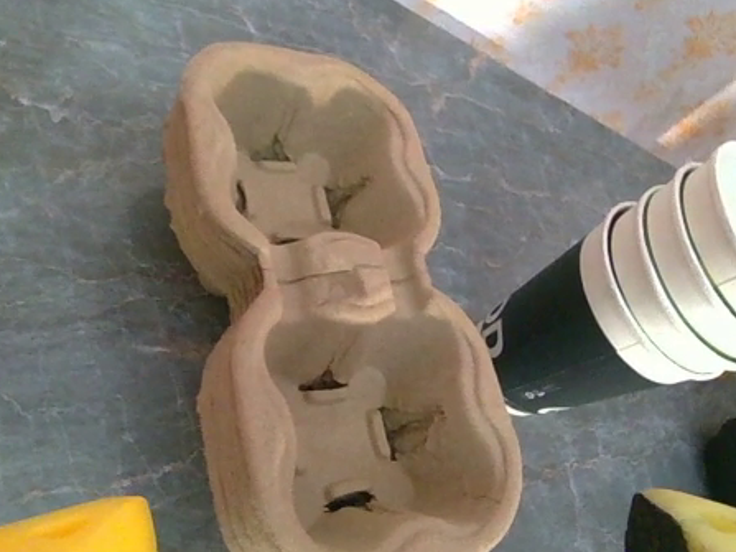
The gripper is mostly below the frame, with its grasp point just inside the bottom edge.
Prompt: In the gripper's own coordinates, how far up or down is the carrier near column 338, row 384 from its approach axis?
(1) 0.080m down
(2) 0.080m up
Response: 1

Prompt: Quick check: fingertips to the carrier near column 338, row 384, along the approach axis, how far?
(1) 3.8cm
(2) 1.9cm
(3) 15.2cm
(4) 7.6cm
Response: 3

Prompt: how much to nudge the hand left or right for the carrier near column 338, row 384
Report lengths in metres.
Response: 0.020m to the left

